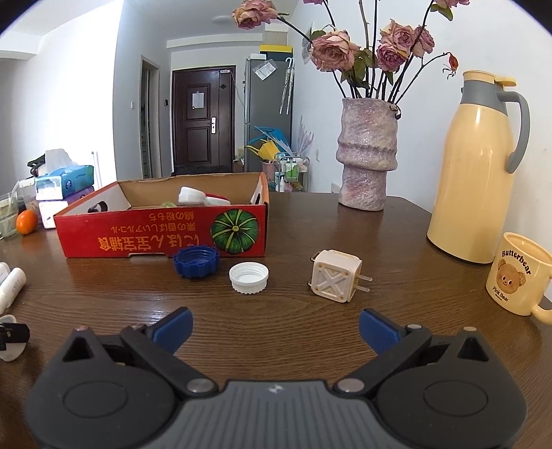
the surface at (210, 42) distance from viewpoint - 3306 mm
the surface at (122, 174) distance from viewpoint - 2466 mm
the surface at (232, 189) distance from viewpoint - 502 mm
